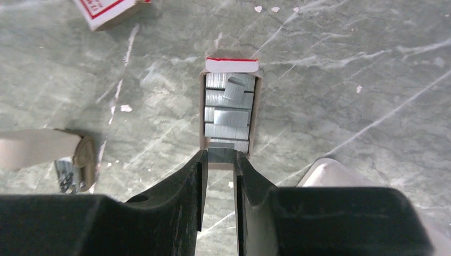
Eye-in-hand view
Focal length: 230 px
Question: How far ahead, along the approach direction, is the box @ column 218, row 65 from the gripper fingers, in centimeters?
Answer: 4.2 cm

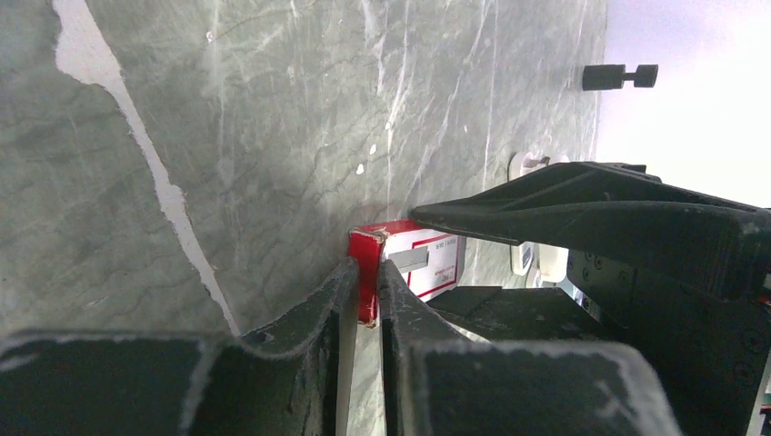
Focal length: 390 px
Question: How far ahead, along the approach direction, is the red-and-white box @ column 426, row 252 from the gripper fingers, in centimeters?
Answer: 1.8 cm

